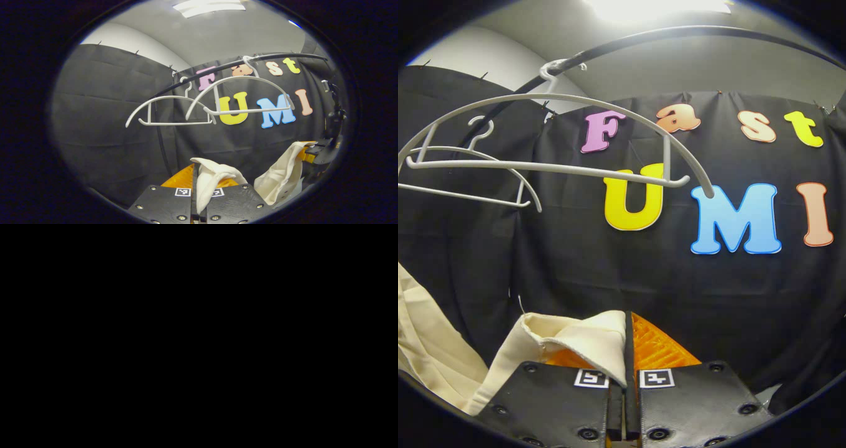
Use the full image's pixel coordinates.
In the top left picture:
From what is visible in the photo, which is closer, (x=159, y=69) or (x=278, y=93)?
(x=278, y=93)

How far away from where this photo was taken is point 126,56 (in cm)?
73.2

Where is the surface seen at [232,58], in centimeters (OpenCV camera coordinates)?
(43.3, -79.5, 103.2)

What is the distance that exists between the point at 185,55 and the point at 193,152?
2762 millimetres

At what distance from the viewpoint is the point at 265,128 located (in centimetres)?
68.6

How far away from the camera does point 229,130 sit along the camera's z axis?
0.838 meters

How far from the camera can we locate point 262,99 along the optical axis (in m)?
0.769

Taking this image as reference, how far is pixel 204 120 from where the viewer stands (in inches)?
39.36

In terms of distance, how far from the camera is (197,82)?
1185mm

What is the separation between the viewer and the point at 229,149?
0.791 metres

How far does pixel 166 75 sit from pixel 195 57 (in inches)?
67.07

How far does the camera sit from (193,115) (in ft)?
3.484

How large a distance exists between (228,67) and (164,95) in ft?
3.302

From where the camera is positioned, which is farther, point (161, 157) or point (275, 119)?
point (161, 157)

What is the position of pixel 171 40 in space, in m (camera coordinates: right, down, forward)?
(-0.659, -2.082, 1.781)

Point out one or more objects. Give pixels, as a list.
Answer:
- clothes [281, 174]
- black rail [273, 56]
- ceiling [224, 34]
- white plastic hangers [239, 93]

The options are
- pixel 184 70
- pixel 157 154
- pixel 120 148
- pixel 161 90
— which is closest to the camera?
pixel 120 148

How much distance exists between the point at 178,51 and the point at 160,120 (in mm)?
2359
